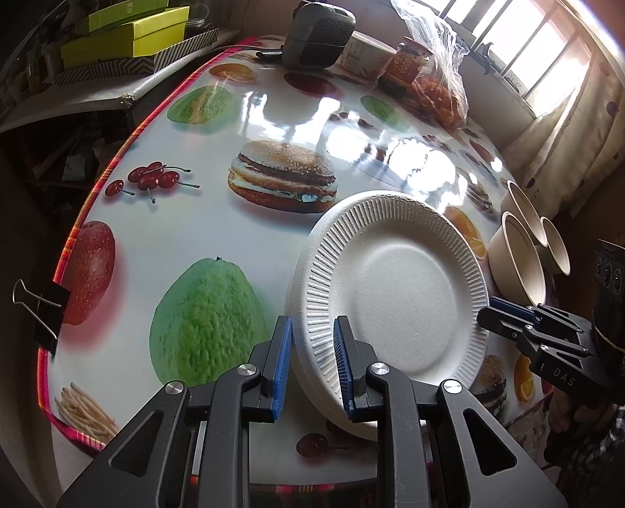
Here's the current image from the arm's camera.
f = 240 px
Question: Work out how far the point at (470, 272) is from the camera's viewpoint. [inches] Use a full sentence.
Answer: The camera is separated from the point at (470, 272) by 7.0 in.

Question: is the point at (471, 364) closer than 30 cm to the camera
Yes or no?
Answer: yes

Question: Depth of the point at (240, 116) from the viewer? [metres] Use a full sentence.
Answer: The point at (240, 116) is at a depth of 0.213 m.

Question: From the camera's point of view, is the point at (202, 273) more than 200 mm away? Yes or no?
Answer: no

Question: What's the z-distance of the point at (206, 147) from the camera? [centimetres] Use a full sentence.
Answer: Along the camera's viewing axis, the point at (206, 147) is 18.4 cm out.

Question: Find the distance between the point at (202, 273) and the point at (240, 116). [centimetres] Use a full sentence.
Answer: The 3D distance between the point at (202, 273) and the point at (240, 116) comes to 17.6 cm.

